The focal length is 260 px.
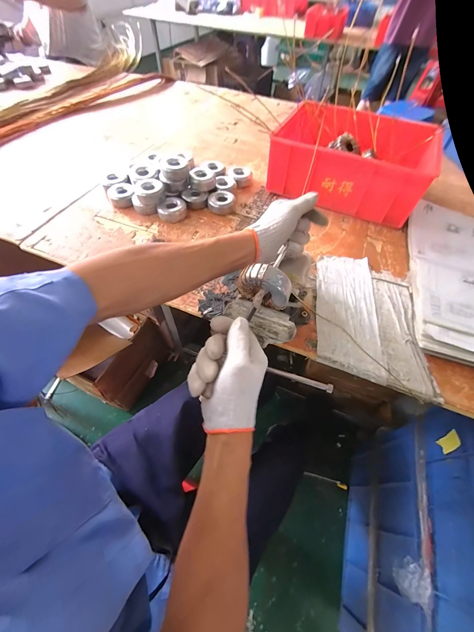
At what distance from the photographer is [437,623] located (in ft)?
1.523

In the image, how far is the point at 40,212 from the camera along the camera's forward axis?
2.312 ft

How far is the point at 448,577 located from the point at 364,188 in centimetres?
81.2

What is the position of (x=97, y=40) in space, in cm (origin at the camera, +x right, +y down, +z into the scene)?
(-85.7, -169.3, 160.3)

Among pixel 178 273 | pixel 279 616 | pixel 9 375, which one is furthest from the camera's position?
pixel 279 616

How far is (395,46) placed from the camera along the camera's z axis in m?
1.684

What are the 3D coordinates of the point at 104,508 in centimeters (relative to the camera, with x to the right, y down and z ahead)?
(-16.0, 23.3, 31.6)

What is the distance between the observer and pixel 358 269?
1.966 ft

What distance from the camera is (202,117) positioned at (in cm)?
103.7

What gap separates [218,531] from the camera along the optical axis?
276 mm

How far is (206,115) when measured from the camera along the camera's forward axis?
1046 millimetres

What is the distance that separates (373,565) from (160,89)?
196.0 centimetres

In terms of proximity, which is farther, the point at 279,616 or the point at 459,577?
the point at 279,616

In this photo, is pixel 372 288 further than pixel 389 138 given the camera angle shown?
No

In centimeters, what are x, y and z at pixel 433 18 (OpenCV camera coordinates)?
(116.2, -176.0, 154.3)

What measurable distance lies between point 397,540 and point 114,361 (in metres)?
0.973

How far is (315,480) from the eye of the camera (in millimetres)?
982

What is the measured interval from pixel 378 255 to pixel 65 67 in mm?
1936

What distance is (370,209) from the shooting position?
673mm

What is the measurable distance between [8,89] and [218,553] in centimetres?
191.8

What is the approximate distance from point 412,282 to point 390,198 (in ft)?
0.759

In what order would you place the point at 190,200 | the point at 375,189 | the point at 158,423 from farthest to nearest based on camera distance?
the point at 190,200 → the point at 375,189 → the point at 158,423

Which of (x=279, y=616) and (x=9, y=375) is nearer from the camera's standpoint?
(x=9, y=375)
